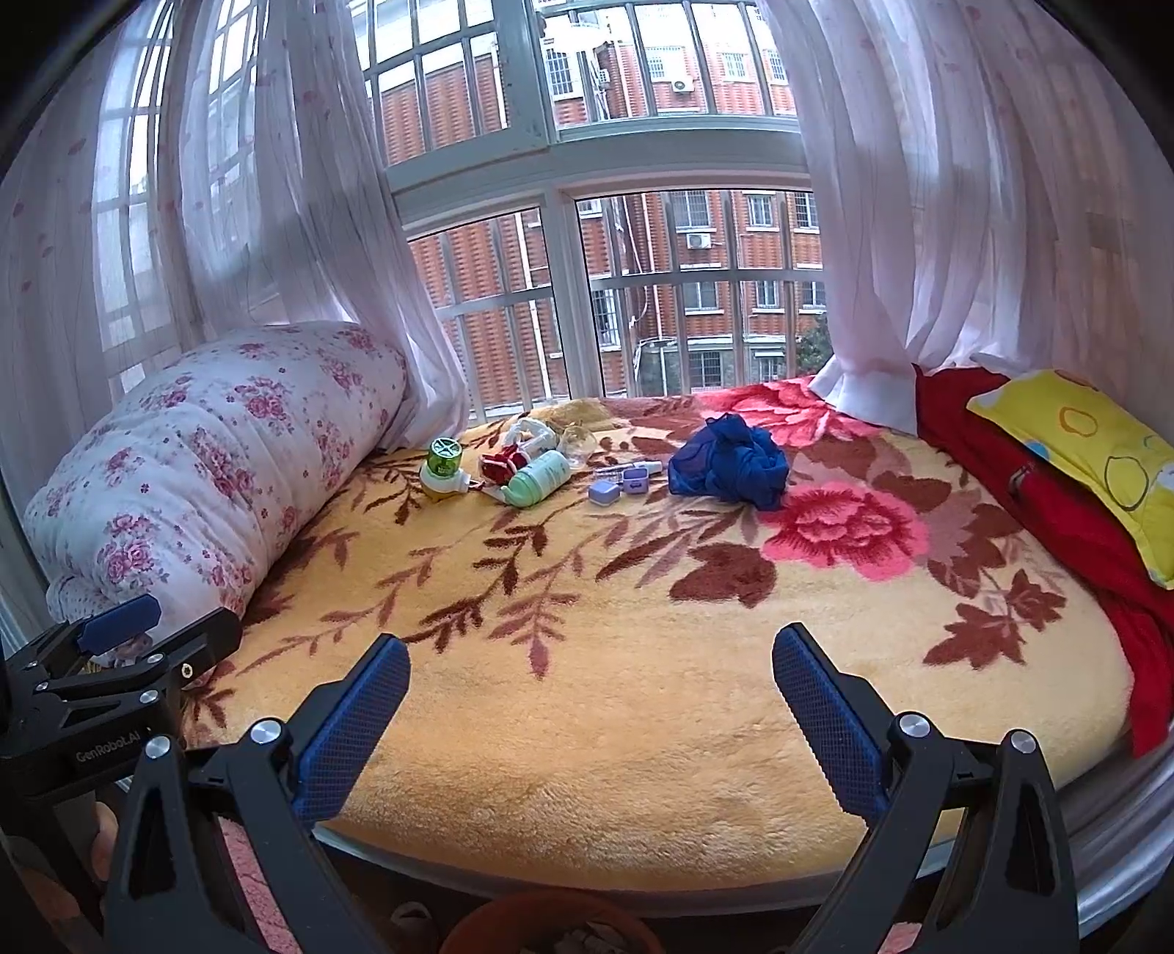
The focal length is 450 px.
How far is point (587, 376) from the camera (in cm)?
76.8
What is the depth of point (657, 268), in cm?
76.1
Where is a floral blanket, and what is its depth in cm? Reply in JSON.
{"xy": [593, 723], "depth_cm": 27.3}
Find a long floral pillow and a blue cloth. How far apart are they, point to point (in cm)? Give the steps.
Long floral pillow: at (238, 448), depth ≈ 40.4 cm
Blue cloth: at (731, 461), depth ≈ 49.2 cm
Offset across the image ≈ 57.1 cm
Depth offset = 49.2 - 40.4 = 8.8 cm
Straight-line distance = √(offset across the image² + depth offset²) = √(57.1² + 8.8²) = 57.8 cm
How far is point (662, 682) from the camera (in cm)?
30.5
